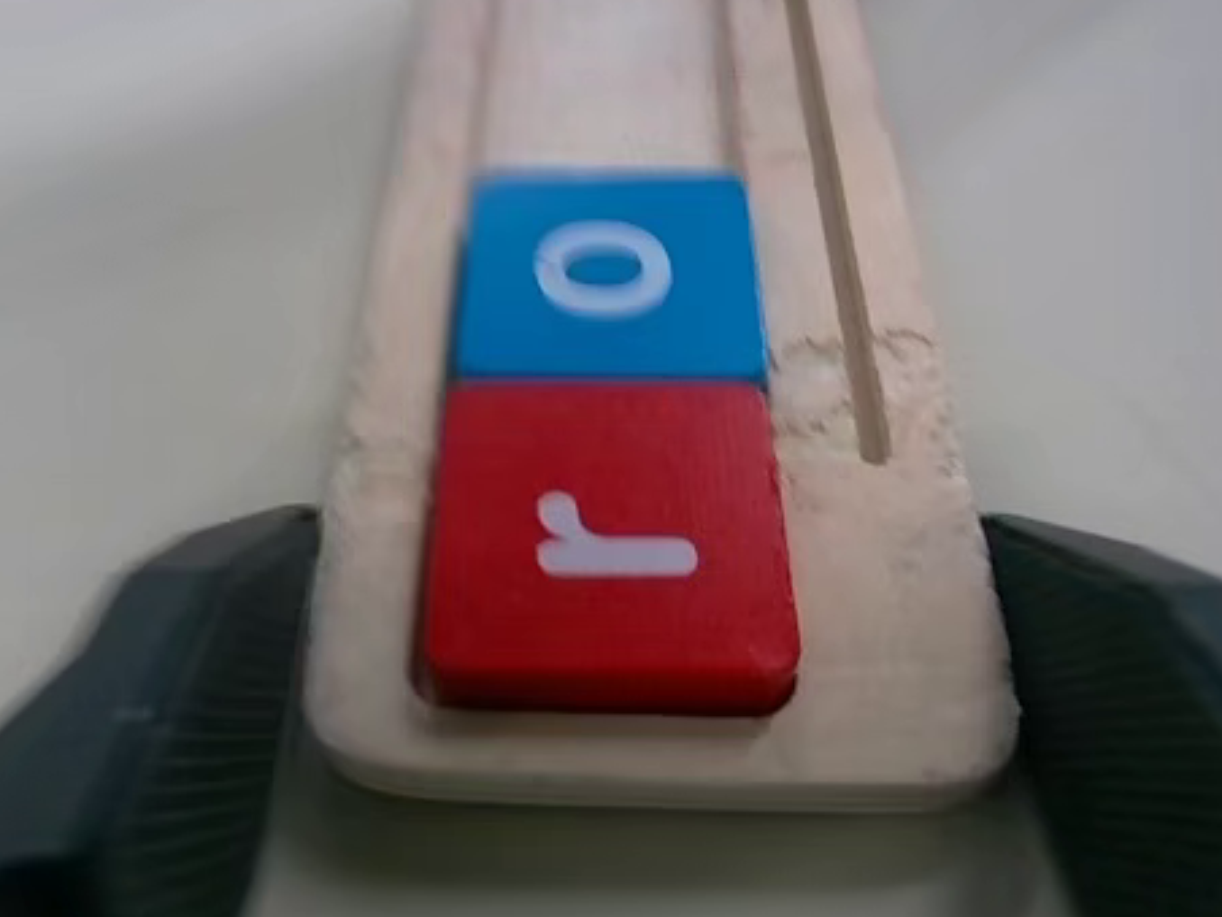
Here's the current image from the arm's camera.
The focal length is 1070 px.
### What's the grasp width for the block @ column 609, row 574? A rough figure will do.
Close to 0.03 m.

